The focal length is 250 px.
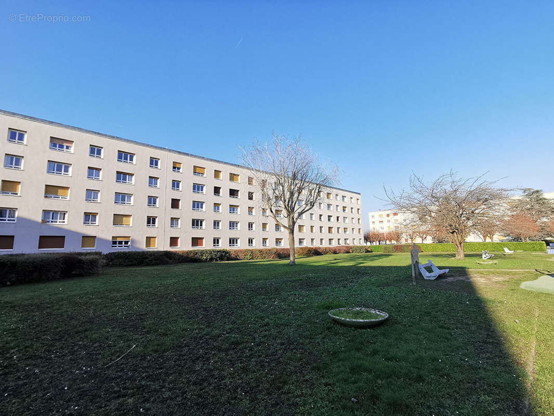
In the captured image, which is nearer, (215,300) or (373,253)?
(215,300)

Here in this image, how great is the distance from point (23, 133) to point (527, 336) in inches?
1407

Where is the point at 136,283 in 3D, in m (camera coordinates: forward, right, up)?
(11.40, -6.39, -3.44)

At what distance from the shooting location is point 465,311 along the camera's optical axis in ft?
19.6

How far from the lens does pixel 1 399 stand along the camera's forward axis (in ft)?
9.54

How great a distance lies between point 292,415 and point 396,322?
3566 millimetres

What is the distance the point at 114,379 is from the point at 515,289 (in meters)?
11.0

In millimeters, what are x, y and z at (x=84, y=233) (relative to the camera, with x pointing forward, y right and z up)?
(25406, -19517, -2555)

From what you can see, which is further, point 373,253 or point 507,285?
point 373,253

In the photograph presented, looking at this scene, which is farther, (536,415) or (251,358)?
(251,358)

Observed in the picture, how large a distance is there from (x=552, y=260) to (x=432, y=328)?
23.8m

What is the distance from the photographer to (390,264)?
1895cm

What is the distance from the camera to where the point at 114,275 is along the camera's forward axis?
15.0 m

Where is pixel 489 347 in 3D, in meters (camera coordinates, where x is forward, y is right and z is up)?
(4.02, 3.41, -2.24)

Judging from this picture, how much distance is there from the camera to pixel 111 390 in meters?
3.07

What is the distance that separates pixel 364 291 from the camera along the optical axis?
8.52m

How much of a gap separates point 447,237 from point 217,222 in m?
27.2

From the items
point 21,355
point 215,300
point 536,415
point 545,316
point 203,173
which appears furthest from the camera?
point 203,173

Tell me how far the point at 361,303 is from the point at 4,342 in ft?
24.7

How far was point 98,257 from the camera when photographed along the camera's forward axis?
49.2 feet

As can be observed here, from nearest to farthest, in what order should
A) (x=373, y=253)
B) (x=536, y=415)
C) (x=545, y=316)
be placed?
(x=536, y=415), (x=545, y=316), (x=373, y=253)

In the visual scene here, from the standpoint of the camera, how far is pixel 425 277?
35.2ft

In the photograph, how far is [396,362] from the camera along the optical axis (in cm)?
354
